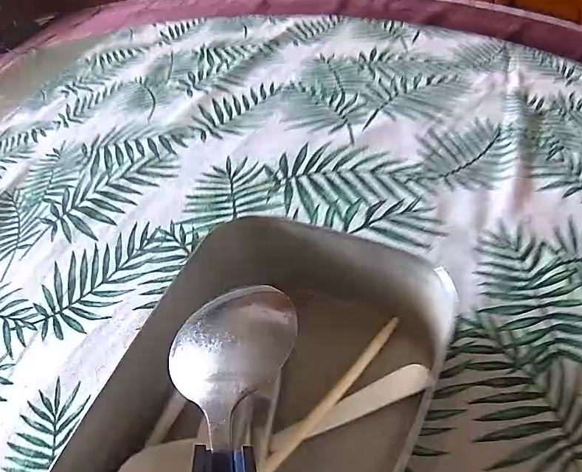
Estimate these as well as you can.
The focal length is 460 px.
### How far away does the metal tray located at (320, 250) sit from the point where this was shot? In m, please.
Approximately 0.222 m.

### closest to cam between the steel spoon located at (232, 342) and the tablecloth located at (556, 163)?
Should be the steel spoon.

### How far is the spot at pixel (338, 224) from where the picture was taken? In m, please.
Looks like 0.291 m.

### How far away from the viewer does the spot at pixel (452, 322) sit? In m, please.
Maybe 0.172 m.

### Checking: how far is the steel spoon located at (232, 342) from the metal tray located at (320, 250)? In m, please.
It comes to 0.096 m.

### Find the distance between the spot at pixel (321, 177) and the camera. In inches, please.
12.9 in.

